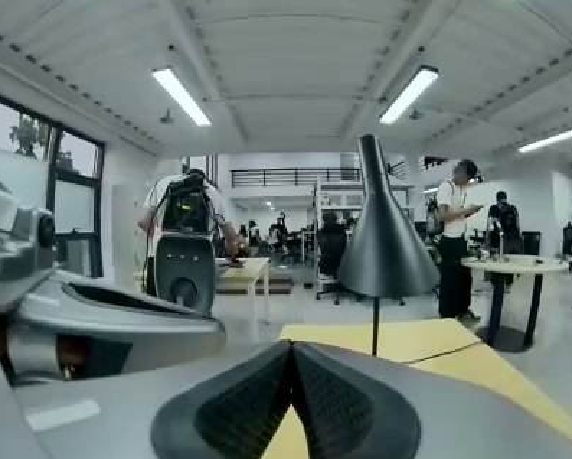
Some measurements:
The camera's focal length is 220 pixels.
[request] Given the spot at pixel (489, 256) and the spot at pixel (445, 88), return the one farther from the camera. Answer in a sentence.
[reply] The more distant is the spot at pixel (445, 88).
[request] The spot at pixel (330, 158) or the spot at pixel (468, 316): which one is farther away from the camera? Answer in a sentence.
[reply] The spot at pixel (330, 158) is farther.
[request] Between the spot at pixel (255, 185) and the spot at pixel (463, 243), which is at greater depth? Answer in a sentence.
[reply] That's the spot at pixel (255, 185).
[request] Report the point-to-point distance between the spot at pixel (445, 88) and the spot at pixel (226, 58). [m] Tell me briefly.
[reply] Approximately 2.30 metres.
[request] What's the depth of the spot at pixel (226, 58) in this frame in m? Tell me briefly.
[reply] Maybe 1.64 metres.
[request] distance between the spot at pixel (330, 158) and the spot at pixel (489, 256) in m? Tell me briefly.
[reply] Around 2.89 metres, point to point.
